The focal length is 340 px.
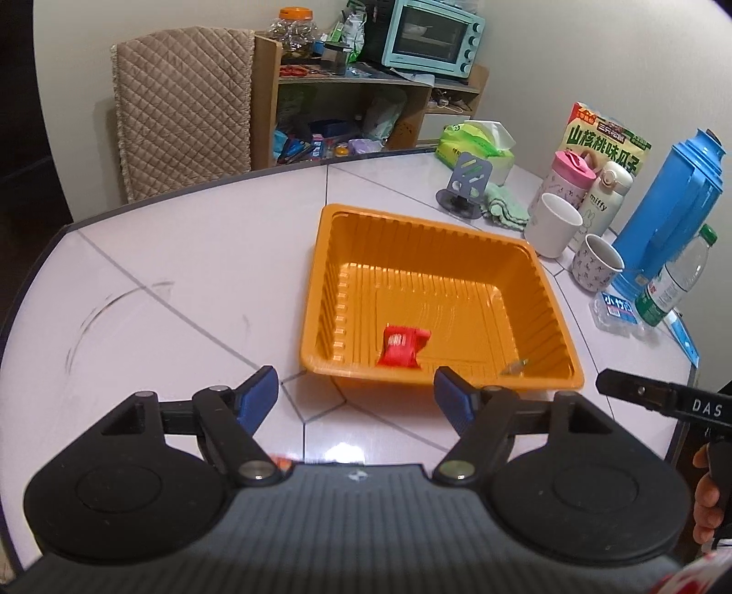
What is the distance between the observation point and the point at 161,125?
0.812 metres

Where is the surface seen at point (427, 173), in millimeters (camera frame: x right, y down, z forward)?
(135, -225, 632)

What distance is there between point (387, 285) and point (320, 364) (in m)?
0.184

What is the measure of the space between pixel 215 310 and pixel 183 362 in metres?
0.070

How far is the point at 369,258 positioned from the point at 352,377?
0.201 m

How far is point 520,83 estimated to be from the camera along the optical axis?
1.053 meters

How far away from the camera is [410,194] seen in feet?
1.856

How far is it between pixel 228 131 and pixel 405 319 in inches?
35.89

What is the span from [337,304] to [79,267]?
345mm

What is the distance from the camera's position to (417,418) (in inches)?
11.95

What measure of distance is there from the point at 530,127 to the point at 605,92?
0.367m

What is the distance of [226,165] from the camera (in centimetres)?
102.7

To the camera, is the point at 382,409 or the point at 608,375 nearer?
the point at 608,375

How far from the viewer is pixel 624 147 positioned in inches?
19.52

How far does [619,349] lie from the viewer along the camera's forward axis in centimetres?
41.2

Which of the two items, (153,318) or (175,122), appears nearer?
(153,318)

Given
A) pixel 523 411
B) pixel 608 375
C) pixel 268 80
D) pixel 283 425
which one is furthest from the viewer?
pixel 268 80

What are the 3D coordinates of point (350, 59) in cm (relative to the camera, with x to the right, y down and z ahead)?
(-2.6, -84.6, 105.0)

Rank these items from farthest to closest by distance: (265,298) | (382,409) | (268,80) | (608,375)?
(268,80), (265,298), (382,409), (608,375)

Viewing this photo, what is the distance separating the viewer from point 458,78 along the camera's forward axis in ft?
3.924

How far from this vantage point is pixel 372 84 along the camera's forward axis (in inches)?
49.84

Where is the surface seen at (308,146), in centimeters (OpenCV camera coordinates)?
(-16.3, -46.6, 104.3)

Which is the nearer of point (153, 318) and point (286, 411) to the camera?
point (286, 411)
